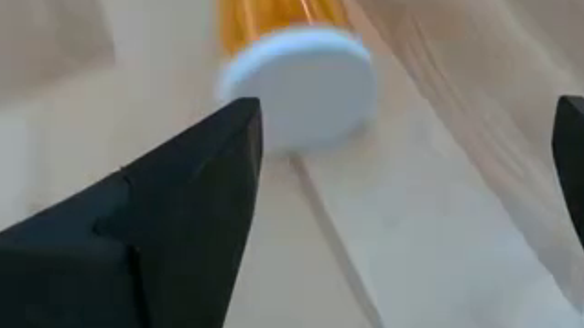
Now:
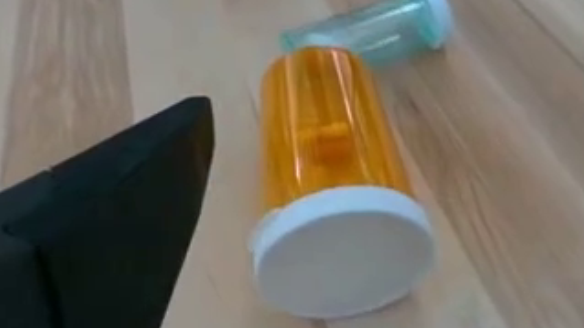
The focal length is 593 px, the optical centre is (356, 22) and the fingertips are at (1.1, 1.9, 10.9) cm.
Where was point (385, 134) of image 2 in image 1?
out of view
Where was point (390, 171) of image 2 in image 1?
[333, 15]
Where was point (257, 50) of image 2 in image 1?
out of view
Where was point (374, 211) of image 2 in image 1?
[319, 49]
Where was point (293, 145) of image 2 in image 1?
[246, 3]
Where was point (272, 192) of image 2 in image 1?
[229, 40]
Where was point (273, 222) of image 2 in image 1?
[232, 66]
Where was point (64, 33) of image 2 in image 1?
out of view
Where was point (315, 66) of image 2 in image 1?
out of view
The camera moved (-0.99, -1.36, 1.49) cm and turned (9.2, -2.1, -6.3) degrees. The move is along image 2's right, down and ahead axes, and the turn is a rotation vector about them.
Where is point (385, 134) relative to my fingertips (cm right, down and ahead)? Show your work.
Match in image 1: out of view, so can't triangulate
Depth by eye ≈ 16.3 cm
Right of the camera = (x - centre x) * depth / focal length = (385 - 356) * 16.3 / 593 = 0.8 cm
Down from the camera = (y - centre y) * depth / focal length = (134 - 22) * 16.3 / 593 = 3.1 cm
From the fingertips = (right, down, depth) - fingertips = (0.8, 3.1, 16.3) - (1.1, 1.9, 10.9) = (-0.3, 1.2, 5.4) cm
If I closed now, would that point be between the fingertips? no
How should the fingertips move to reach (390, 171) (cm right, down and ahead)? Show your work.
Match in image 1: (333, 15)
Lens distortion: small
With the camera's turn undone = (333, 15) rotated by (-9.2, 2.1, 6.3) degrees = (350, 109)
Parallax in y = 109 - 171 = -62 px
Pixels from centre = 109 - 22 = 87 px
Depth = (focal length * move down - pixels from centre * move ahead) / parallax = (593 * (-1.36) - 87 * 1.49) / (-62) = (-806.48 - 129.63) / (-62) = -936.11 / (-62) = 15.1 cm
Right of the camera = (x - centre x) * depth / focal length = (390 - 356) * 15.1 / 593 = 0.9 cm
Down from the camera = (y - centre y) * depth / focal length = (171 - 22) * 15.1 / 593 = 3.8 cm
From the fingertips = (right, down, depth) - fingertips = (0.9, 3.8, 15.1) - (1.1, 1.9, 10.9) = (-0.2, 1.9, 4.2) cm
If I closed now, would that point be between the fingertips? no
